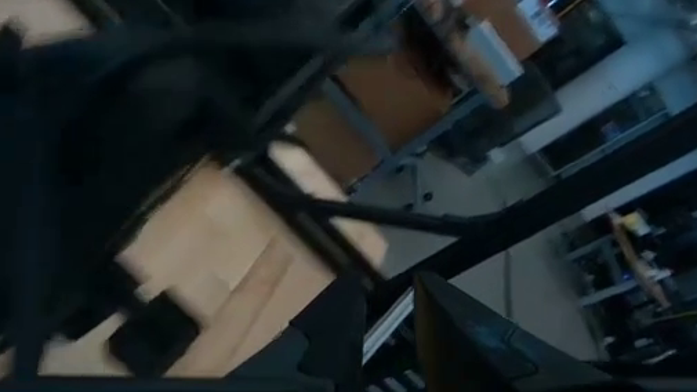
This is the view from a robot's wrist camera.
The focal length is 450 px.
What distance is the spot at 497,130 from the camera at? 281cm
What distance is the spot at 345,145 from the camera at? 240cm
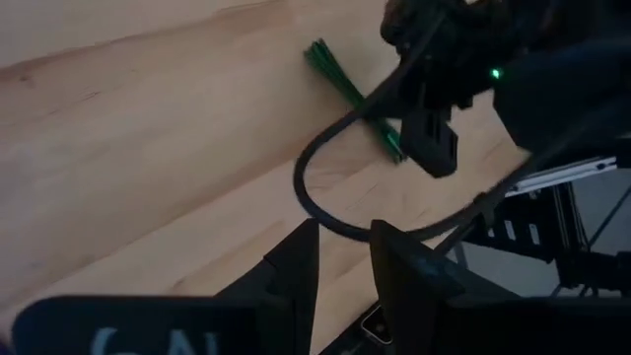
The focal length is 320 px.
What distance is the spot at 436,138 from the camera at? 24cm
What distance is the spot at 454,40 from the camera at? 23cm
